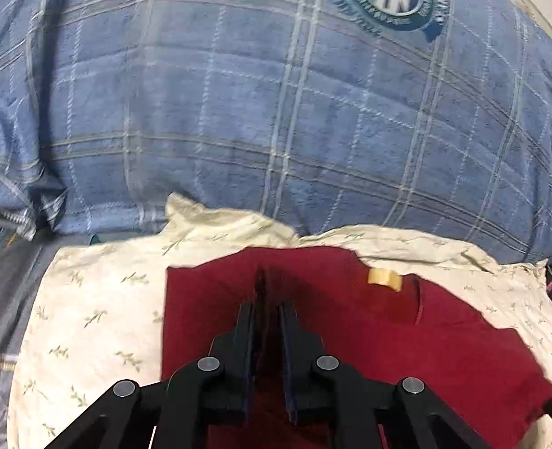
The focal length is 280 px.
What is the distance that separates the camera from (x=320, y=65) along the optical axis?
9.94 inches

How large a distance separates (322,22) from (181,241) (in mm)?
273

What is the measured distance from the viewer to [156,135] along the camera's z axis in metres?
0.236

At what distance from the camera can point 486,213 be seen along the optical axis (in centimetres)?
34.1

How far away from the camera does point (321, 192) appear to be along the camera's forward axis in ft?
0.961

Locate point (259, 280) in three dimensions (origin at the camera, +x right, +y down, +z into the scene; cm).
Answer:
(-1.3, 4.3, 20.7)

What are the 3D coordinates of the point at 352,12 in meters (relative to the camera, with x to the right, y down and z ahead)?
(0.085, -0.231, 0.227)

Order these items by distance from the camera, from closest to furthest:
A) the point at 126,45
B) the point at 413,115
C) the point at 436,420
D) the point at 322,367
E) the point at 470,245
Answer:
the point at 436,420
the point at 322,367
the point at 126,45
the point at 413,115
the point at 470,245

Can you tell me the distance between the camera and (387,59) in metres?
0.253

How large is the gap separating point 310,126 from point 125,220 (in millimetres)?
231

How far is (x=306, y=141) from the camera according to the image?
263 mm

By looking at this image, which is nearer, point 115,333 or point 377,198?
point 115,333

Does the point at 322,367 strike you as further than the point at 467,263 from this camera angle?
No

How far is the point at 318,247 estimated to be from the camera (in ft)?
0.939

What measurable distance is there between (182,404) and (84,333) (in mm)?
194

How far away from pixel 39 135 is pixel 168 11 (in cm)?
19.0

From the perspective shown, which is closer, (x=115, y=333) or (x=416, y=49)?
(x=115, y=333)

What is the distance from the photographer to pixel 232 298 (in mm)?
194

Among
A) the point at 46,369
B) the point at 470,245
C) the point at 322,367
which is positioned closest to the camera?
the point at 322,367

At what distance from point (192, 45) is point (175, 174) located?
139 mm

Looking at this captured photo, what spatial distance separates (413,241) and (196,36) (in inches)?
13.86

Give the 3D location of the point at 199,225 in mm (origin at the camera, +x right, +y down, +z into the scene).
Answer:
(-80, 1, 285)

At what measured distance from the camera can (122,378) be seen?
165mm
